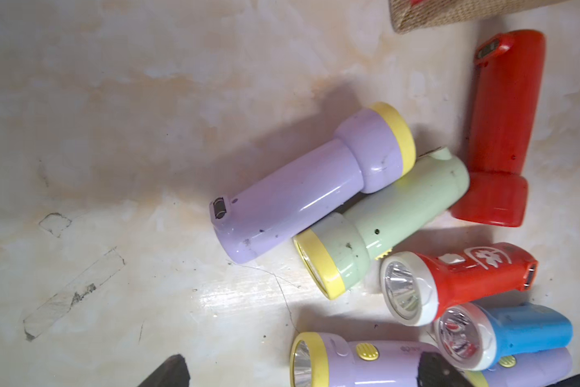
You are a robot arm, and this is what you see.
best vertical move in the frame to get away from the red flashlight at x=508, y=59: down
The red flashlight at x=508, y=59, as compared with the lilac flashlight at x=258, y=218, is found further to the right in the image.
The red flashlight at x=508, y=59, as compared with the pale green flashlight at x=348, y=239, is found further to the right in the image.
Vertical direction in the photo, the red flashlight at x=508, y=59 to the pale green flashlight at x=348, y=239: down.
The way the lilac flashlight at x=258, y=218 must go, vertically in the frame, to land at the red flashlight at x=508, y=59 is up.
